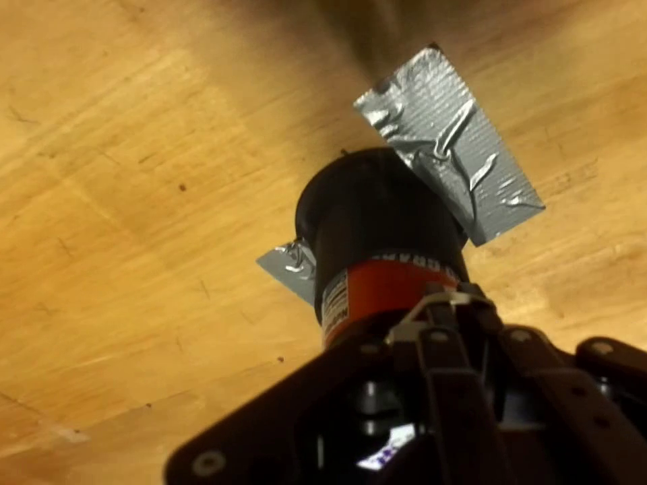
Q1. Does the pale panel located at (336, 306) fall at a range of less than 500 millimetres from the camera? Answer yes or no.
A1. yes

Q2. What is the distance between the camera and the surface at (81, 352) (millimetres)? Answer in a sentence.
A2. From the lens, the surface at (81, 352) is about 388 millimetres away.

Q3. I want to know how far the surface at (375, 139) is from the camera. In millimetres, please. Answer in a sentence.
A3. From the lens, the surface at (375, 139) is about 258 millimetres away.

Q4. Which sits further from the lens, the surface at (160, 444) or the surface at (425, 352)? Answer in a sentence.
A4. Between the surface at (425, 352) and the surface at (160, 444), the one lying at greater depth is the surface at (160, 444).

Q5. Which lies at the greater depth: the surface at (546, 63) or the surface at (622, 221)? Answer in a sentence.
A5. From the camera's viewpoint, the farther of the surface at (546, 63) and the surface at (622, 221) is the surface at (622, 221).

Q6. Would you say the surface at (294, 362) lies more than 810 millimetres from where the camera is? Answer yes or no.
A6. no

